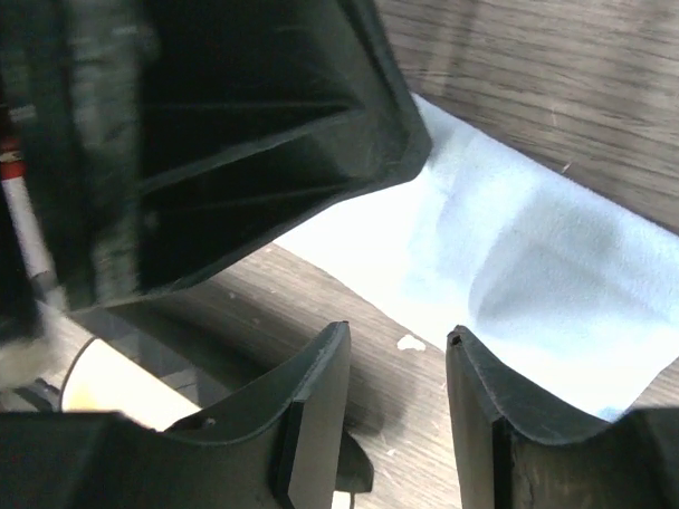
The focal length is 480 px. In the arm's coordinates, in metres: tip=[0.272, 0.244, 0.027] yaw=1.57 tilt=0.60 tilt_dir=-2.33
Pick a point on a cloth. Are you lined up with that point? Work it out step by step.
Cloth: at (487, 248)
Where the gripper would land, going straight down: (416, 307)
Error right in the image ≈ 0.023 m
Error up in the image ≈ 0.026 m
Image right, in the arm's axes = (cos(yaw), sin(yaw)) = (cos(1.57), sin(1.57)) = (0.001, 1.000)
Image up, in the arm's axes = (-sin(yaw), cos(yaw)) = (-1.000, 0.001)
Move = error right × image right + error up × image up = 0.023 × (0.001, 1.000) + 0.026 × (-1.000, 0.001) = (-0.026, 0.023) m
Target = tip + move = (0.272, 0.244) + (-0.026, 0.023) = (0.246, 0.267) m
Distance to move = √((-0.026)² + 0.023²) = 0.035 m
Lined up (within 0.02 m)? 0.035 ≥ 0.02, so no
